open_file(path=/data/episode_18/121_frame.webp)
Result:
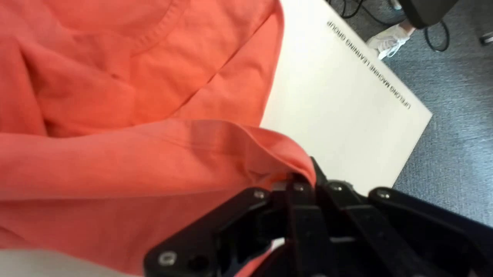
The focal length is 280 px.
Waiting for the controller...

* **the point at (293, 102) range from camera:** 310 millimeters.
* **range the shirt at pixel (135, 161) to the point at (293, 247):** 111 millimeters.
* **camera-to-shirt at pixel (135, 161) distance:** 160 millimeters.
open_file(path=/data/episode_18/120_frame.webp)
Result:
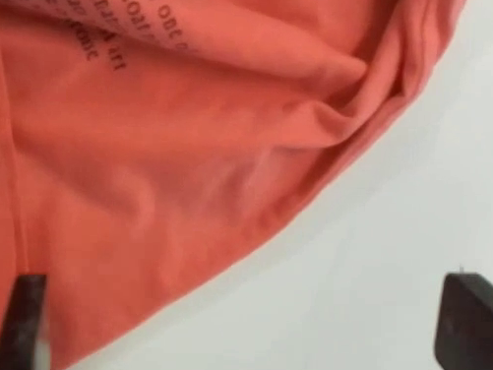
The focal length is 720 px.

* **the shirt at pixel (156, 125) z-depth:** 265 millimeters.
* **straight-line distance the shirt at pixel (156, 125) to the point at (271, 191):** 55 millimeters.
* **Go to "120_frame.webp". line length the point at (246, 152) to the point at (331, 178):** 38 millimeters.
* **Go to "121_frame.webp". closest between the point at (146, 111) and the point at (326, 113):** The point at (146, 111).
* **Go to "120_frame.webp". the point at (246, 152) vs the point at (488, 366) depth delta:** 122 millimeters.
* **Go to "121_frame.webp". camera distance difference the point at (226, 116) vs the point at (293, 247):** 177 millimeters.
